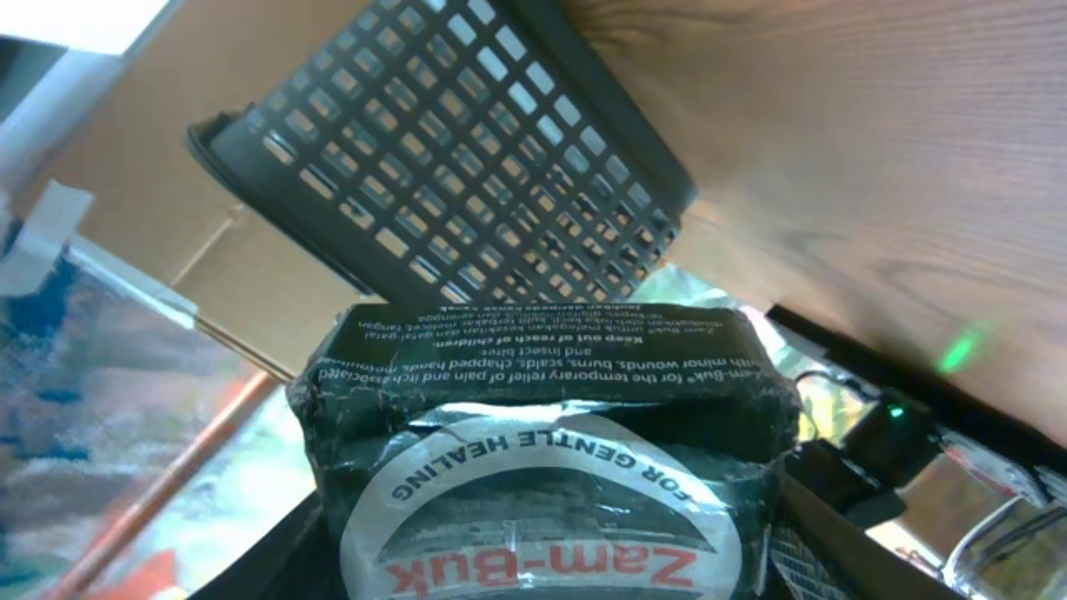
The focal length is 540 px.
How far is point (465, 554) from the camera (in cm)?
6.8
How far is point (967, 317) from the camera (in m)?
0.34
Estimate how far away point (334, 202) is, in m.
0.41
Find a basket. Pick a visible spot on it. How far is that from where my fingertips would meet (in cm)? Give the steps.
Where the fingertips would meet: pixel (527, 496), depth ≈ 9.5 cm
Basket: pixel (454, 159), depth ≈ 43.3 cm
Ahead = object depth - fingertip depth = 43.3 - 9.5 = 33.8 cm
Right of the fingertips ≈ -5.9 cm
Down from the fingertips ≈ -14.6 cm
Straight-line distance = √(ahead² + right² + down²) = √(33.8² + (-5.9)² + (-14.6)²) = 37.3 cm
